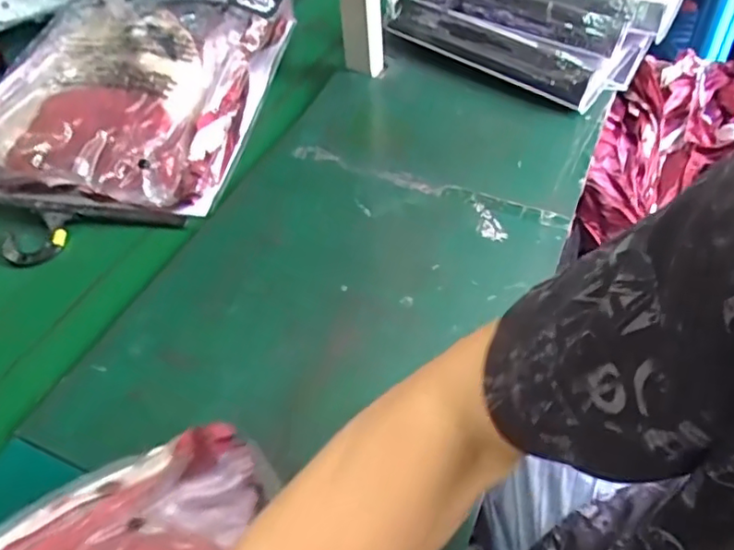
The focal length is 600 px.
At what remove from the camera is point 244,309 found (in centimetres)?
56.4

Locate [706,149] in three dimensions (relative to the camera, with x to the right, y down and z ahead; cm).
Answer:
(64.9, -24.0, 106.7)

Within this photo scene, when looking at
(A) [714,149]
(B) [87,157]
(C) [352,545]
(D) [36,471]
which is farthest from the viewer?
(A) [714,149]

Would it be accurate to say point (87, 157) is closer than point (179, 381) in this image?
No

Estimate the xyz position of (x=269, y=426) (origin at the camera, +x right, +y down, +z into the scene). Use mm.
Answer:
(-74, 116, 483)

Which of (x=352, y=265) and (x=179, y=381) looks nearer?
(x=179, y=381)

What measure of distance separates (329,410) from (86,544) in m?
0.189

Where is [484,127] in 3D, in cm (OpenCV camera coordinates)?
(14.7, -18.4, 72.3)

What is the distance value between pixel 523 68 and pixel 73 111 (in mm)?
518

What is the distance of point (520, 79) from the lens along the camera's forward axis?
73.2 centimetres

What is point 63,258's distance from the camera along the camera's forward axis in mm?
625

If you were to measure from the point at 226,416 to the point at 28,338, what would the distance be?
22.4 centimetres

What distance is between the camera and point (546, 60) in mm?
716

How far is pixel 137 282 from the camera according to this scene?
621 millimetres

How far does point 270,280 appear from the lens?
0.581m

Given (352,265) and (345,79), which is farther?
(345,79)

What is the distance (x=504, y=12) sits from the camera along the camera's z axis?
0.795 meters

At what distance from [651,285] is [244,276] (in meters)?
0.423

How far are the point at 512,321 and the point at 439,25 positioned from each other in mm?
585

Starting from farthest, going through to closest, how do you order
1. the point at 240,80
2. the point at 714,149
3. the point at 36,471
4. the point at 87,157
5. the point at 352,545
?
the point at 714,149, the point at 240,80, the point at 87,157, the point at 36,471, the point at 352,545

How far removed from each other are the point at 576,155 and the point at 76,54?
2.000 ft

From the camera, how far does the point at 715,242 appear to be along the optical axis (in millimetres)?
200

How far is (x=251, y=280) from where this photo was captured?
1.916 feet
